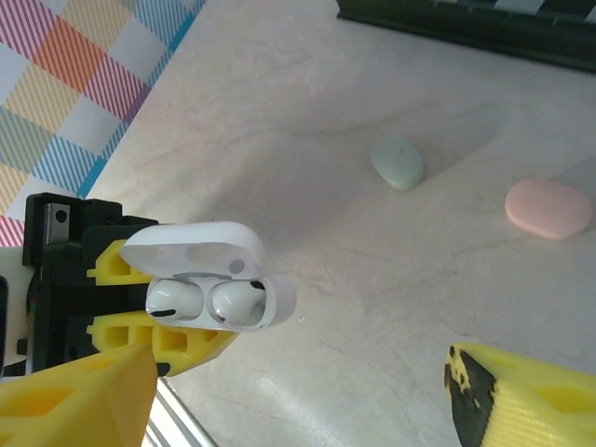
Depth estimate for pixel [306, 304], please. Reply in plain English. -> The estimated depth of pixel [306, 304] from the camera is 39.2cm.
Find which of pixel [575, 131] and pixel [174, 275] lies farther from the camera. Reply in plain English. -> Between pixel [575, 131] and pixel [174, 275], the greater distance from the camera belongs to pixel [575, 131].
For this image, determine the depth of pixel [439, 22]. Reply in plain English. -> Looking through the camera, pixel [439, 22] is about 39.5cm away.
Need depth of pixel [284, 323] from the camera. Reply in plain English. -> Along the camera's viewing axis, pixel [284, 323] is 39.7cm out.
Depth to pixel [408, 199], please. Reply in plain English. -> Relative to the camera, pixel [408, 199] sits at a depth of 37.5cm.
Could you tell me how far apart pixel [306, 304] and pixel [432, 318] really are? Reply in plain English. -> Pixel [432, 318] lies at a distance from pixel [306, 304] of about 12.8cm.
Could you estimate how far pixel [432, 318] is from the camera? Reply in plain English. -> Pixel [432, 318] lies at roughly 32.7cm from the camera.
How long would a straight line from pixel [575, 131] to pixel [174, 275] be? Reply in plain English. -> In the real scene, pixel [575, 131] and pixel [174, 275] are separated by 35.9cm, point to point.
